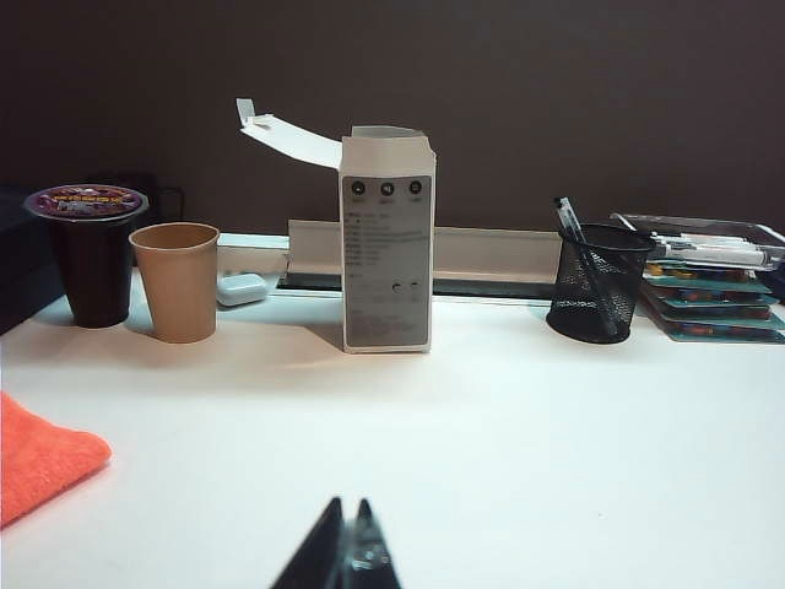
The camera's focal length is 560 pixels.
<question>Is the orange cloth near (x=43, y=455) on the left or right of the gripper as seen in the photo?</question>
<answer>left</answer>
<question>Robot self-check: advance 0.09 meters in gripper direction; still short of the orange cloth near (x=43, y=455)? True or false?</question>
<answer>true</answer>
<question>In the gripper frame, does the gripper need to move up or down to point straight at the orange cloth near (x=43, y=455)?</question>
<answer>down</answer>
